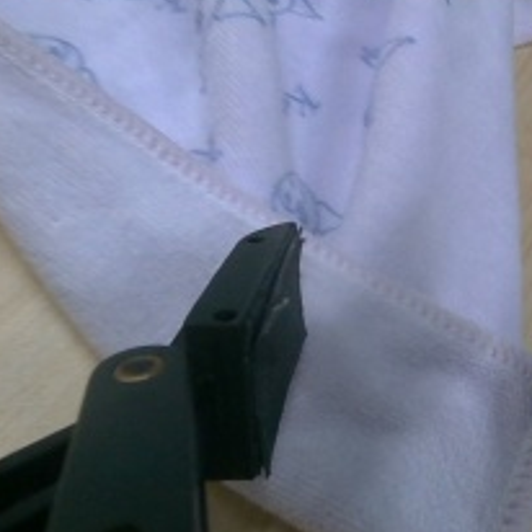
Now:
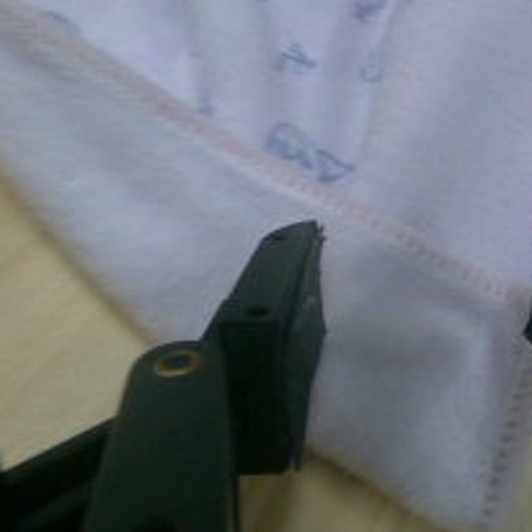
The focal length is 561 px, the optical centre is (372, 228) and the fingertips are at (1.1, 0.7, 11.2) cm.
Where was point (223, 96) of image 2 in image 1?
[232, 141]
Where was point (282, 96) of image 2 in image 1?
[288, 142]
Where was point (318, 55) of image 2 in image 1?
[323, 98]
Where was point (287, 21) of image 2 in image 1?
[295, 62]
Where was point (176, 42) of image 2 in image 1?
[184, 76]
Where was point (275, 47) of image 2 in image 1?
[282, 89]
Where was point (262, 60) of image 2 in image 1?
[273, 105]
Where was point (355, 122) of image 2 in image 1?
[352, 170]
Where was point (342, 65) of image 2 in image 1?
[348, 111]
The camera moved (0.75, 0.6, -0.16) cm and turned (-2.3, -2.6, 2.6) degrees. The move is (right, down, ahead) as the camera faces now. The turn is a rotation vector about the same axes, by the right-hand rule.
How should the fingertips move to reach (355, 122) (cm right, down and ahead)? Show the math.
In image 1: (352, 170)
Lens distortion: small
Without the rotation = (352, 170) rotated by (2.3, 2.6, -2.6) degrees = (374, 148)
Parallax in y = 148 - 122 = 26 px
Pixels from centre = 148 - 228 = -80 px
Depth = (focal length · move down - pixels from centre · move ahead) / parallax = (561 · 0.6 - (-80) · (-0.16)) / 26 = (336.6 - 12.8) / 26 = 323.8 / 26 = 12.5 cm
Right of the camera = (x - centre x) · depth / focal length = (355 - 372) · 12.5 / 561 = -0.4 cm
Down from the camera = (y - centre y) · depth / focal length = (122 - 228) · 12.5 / 561 = -2.4 cm
From the fingertips = (right, down, depth) - fingertips = (-0.4, -2.4, 12.5) - (1.1, 0.7, 11.2) = (-1.5, -3.1, 1.3) cm
If I closed now, would that point be between the fingertips? no
